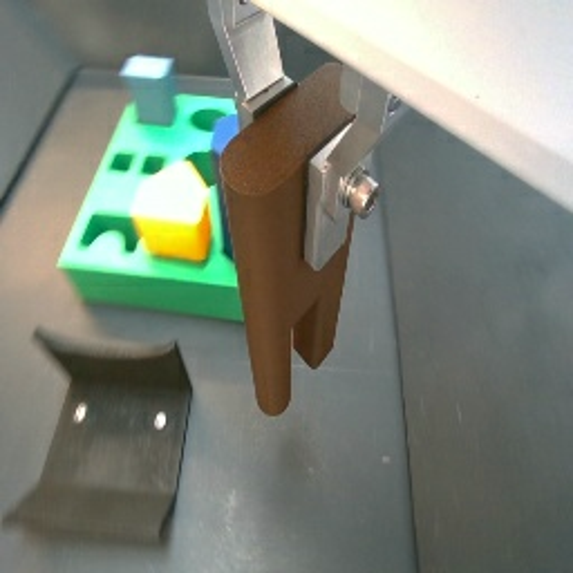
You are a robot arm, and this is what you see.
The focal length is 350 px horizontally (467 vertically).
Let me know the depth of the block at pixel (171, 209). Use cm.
31 cm

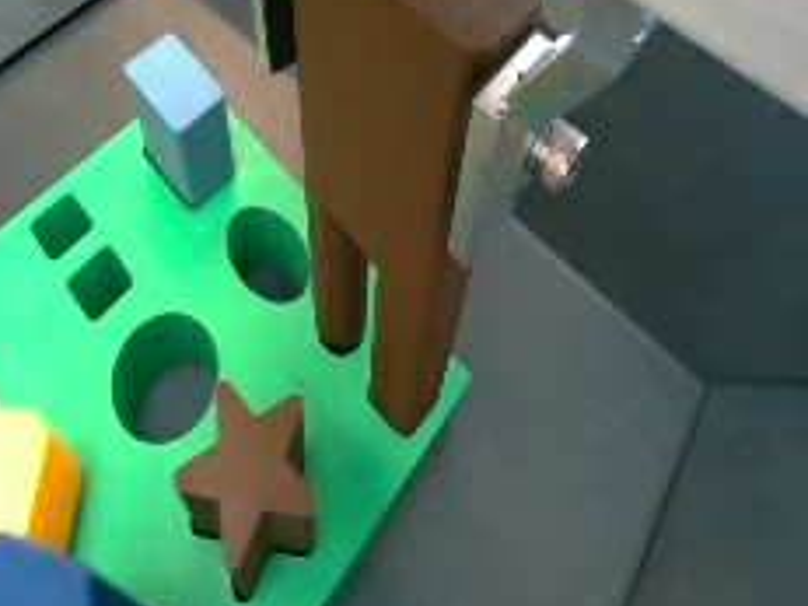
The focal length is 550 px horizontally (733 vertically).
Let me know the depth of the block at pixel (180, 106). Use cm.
28 cm

